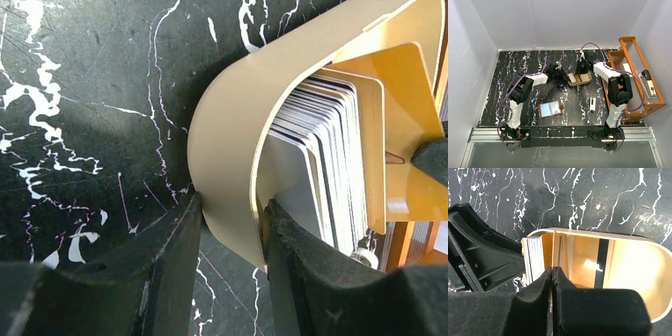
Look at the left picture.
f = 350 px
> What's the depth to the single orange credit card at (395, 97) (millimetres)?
126 mm
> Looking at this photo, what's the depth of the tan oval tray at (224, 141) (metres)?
0.123 m
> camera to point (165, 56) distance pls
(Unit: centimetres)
12.8 cm
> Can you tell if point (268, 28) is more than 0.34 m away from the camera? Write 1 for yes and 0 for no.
0
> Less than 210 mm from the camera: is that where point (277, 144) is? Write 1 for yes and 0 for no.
1
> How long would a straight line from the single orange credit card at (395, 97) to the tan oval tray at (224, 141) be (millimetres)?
66 mm
